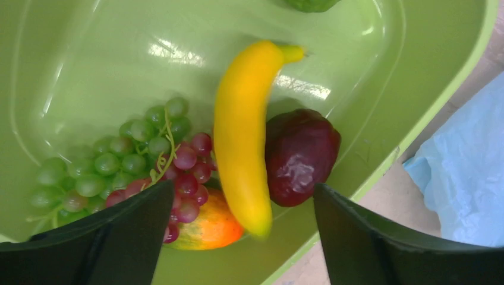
what's the camera-frame offset from the yellow banana at pixel (243, 136) to the dark red fruit at pixel (300, 154) (left/right, up/down, forward/back)?
A) right 0.04 m / down 0.01 m / forward 0.01 m
B) left 0.04 m / down 0.01 m / forward 0.01 m
A)
If the dark red fruit at pixel (300, 154) were picked up and set down at the orange fruit at pixel (208, 228), which way would it have moved across the image: left or right?
A) right
B) left
B)
Is the dark red fruit at pixel (300, 154) small enough across to fit between gripper fingers set to 0.08 m?
A) No
B) Yes
B)
Direction in the image for moving the orange fruit at pixel (208, 228) to the dark red fruit at pixel (300, 154)? Choose up or down.
A) down
B) up
B)
